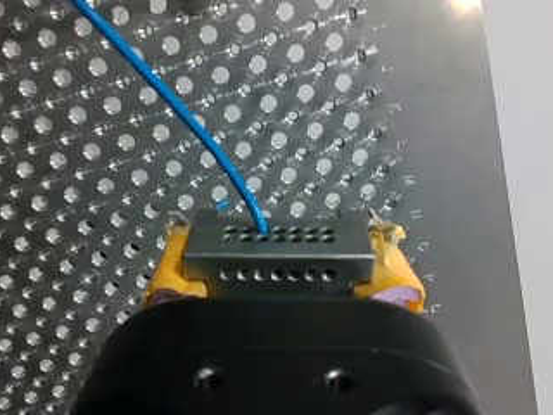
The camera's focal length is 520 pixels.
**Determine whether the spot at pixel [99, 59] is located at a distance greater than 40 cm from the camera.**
nope

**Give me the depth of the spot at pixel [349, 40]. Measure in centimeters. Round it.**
29 cm

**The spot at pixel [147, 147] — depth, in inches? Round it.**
12 in

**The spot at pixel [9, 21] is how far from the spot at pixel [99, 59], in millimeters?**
47 mm

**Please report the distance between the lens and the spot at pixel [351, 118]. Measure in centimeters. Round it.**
30 cm

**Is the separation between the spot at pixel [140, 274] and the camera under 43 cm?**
yep

